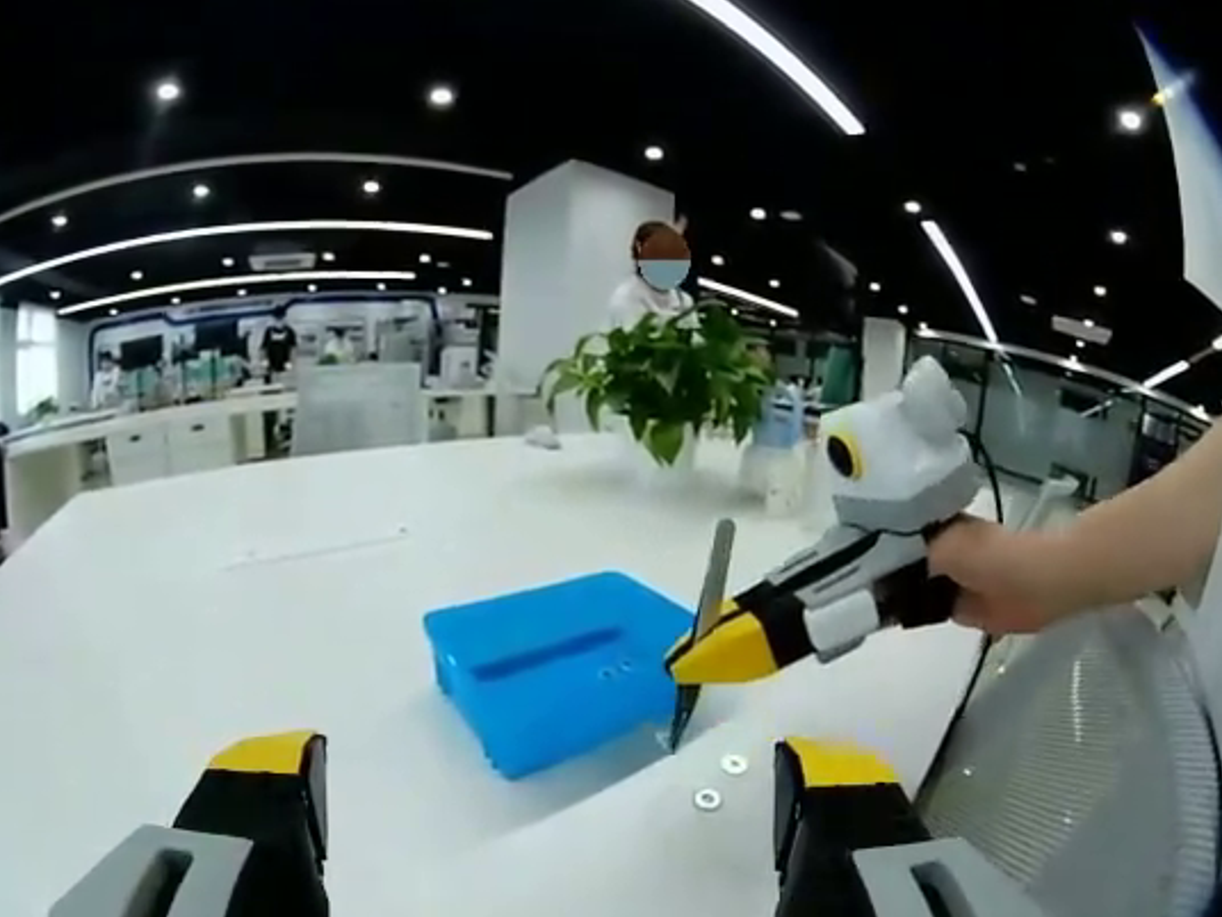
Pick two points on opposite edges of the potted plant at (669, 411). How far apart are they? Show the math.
Physical size ≈ 25.2 cm
Opposite edges: (640, 323), (687, 464)
Size in pixels = √((687 - 640)² + (464 - 323)²) = 149 px
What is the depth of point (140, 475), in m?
1.81
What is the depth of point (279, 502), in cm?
68.3
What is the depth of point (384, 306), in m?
4.69
